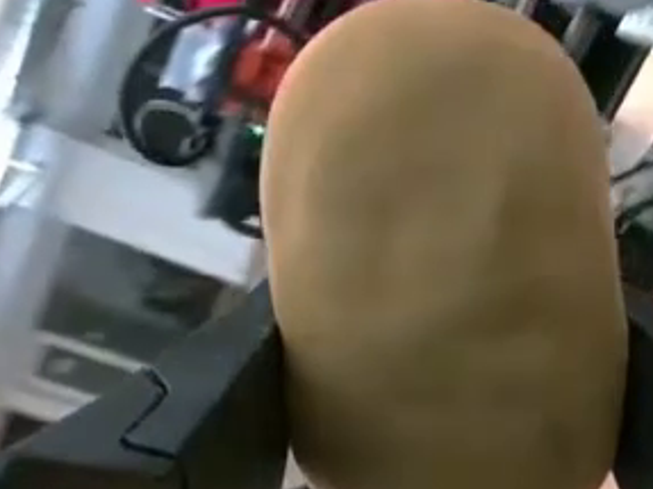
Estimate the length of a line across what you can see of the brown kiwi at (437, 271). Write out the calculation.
Physical size ~ 4.2 cm
Endpoints: (271, 290), (614, 251)
Apparent size = sqrt((614 - 271)**2 + (290 - 251)**2) = 345 px
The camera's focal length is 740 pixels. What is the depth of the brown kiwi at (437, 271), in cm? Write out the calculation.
Distance = focal length * physical size / apparent size = 740 * 4.2 / 345 = 9.0 cm
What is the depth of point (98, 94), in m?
4.47
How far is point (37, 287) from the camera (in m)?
4.89
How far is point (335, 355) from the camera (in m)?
0.09
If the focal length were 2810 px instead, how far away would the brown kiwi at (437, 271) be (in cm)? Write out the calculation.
Distance = focal length * physical size / apparent size = 2810 * 4.2 / 345 = 34.2 cm
